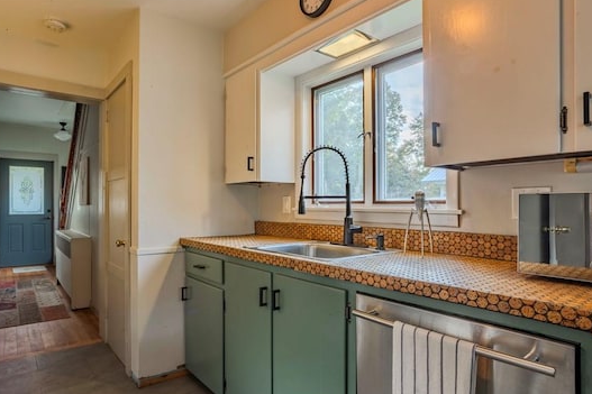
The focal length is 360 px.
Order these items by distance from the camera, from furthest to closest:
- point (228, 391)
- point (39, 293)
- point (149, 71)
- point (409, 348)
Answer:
point (39, 293) → point (149, 71) → point (228, 391) → point (409, 348)

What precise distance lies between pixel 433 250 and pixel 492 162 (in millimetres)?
523

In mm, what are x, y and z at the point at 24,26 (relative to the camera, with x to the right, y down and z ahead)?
(-1963, -1232, 2465)

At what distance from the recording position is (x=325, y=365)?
141 cm

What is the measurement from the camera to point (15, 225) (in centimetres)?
632

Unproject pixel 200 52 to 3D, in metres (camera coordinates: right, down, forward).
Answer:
(-0.71, -1.07, 2.59)

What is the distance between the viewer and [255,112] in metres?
2.40

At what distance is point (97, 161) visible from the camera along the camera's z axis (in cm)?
344

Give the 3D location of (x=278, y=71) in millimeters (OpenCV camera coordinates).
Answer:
(-125, -843, 2393)

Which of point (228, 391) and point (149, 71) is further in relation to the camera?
point (149, 71)

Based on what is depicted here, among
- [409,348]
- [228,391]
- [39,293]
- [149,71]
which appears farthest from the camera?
[39,293]

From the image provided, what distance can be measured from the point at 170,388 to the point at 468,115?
2.27m

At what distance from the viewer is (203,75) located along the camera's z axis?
261 centimetres

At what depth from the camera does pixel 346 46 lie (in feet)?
6.74

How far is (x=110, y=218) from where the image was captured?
2.81m

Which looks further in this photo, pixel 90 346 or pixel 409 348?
pixel 90 346

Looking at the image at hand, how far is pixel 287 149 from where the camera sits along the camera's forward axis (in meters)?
2.50

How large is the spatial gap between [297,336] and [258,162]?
3.94 ft

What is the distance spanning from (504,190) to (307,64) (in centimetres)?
138

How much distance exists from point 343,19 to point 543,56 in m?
0.99

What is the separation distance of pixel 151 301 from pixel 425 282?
1855mm

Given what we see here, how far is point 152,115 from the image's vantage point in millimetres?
2337
